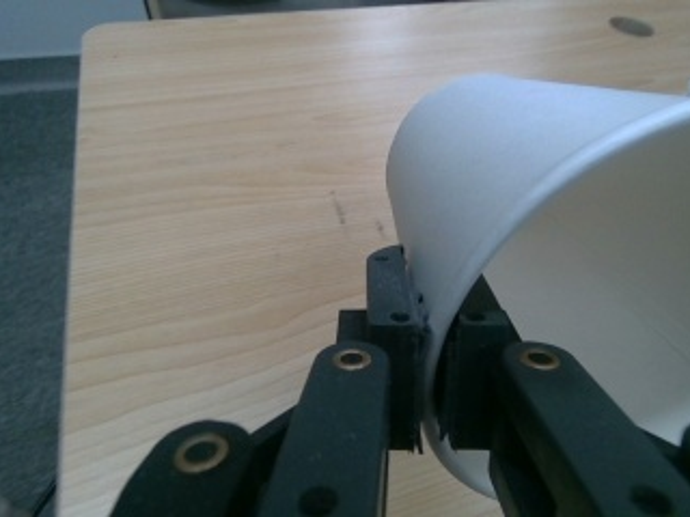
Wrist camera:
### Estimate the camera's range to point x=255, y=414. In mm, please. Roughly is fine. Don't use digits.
Two hundred six millimetres

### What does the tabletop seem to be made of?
Light wood or wood laminate

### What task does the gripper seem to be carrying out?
Gripping a white cup by its rim

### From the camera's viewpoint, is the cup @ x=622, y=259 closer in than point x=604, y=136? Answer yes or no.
No

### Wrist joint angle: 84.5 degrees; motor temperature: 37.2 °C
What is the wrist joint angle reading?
84.5 degrees

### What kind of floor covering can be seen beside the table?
The floor beside the table looks like dark bluish-grey carpet.

